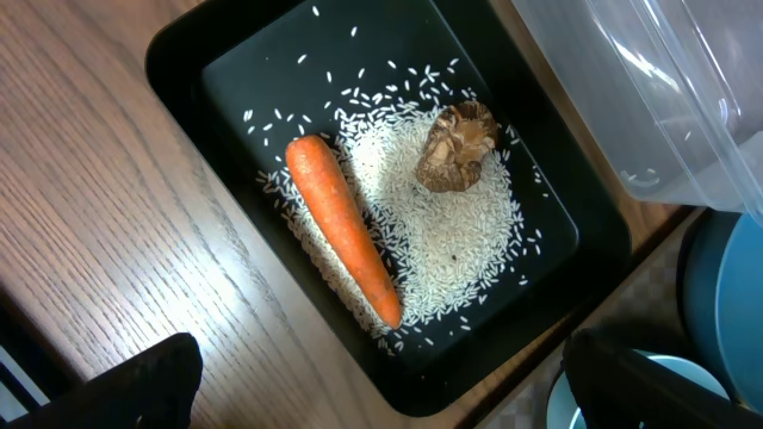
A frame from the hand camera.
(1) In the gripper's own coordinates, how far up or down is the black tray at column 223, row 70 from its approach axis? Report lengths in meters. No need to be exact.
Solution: 0.05 m up
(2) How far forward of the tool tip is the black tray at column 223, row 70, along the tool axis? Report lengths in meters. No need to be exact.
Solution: about 0.19 m
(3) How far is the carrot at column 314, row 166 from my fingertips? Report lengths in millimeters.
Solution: about 150 mm
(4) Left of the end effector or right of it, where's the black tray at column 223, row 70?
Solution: left
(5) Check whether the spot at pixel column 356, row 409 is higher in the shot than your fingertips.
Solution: no
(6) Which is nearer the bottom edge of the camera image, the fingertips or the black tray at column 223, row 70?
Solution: the fingertips
